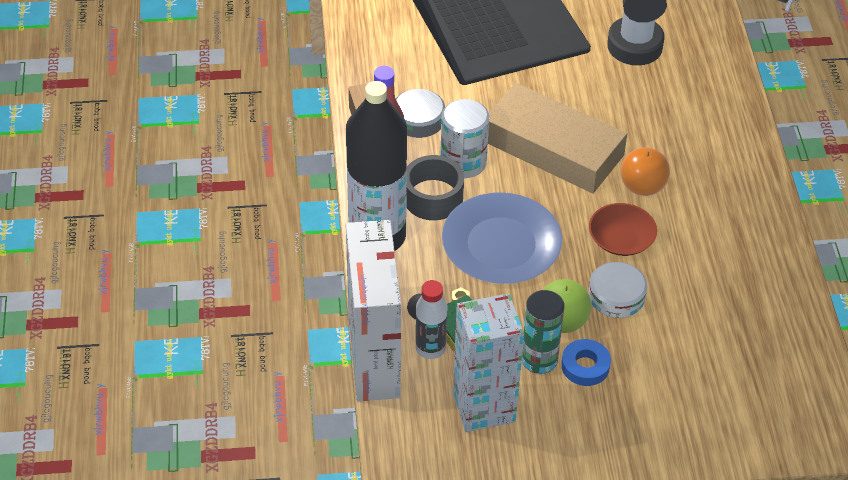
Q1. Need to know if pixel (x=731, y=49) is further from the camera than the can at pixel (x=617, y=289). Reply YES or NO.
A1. YES.

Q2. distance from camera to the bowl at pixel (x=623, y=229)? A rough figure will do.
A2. 9 ft.

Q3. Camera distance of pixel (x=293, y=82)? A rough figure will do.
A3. 12 ft.

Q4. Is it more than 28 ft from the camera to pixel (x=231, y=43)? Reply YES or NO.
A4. NO.

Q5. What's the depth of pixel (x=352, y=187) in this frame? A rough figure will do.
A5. 8 ft.

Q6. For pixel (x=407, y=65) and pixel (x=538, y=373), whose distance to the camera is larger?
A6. Pixel (x=407, y=65).

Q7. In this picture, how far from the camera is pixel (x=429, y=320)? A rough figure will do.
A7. 8 ft.

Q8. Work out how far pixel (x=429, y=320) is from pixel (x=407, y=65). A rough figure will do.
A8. 2 ft.

